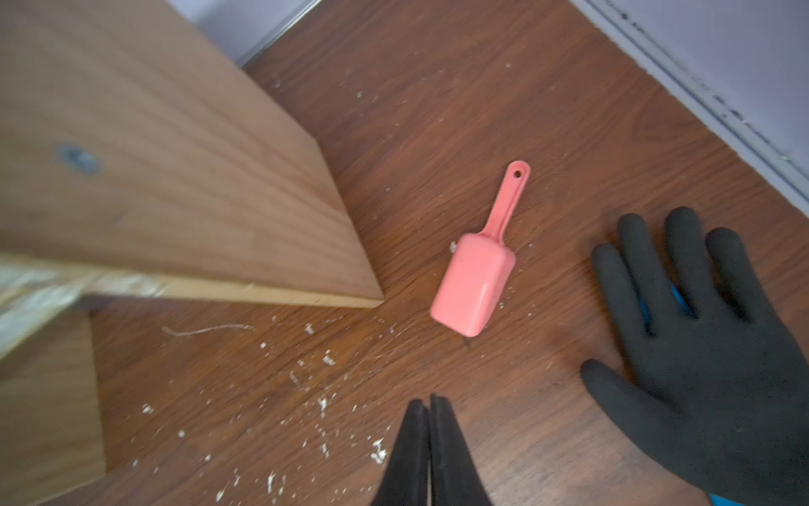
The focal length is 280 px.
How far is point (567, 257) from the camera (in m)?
0.258
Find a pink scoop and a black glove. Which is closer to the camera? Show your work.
Pink scoop: pixel (474, 280), depth ~ 24.6 cm
Black glove: pixel (701, 349), depth ~ 19.2 cm
Depths: 19.2 < 24.6
Answer: black glove
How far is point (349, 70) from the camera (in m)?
0.384
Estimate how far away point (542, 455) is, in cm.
22.6
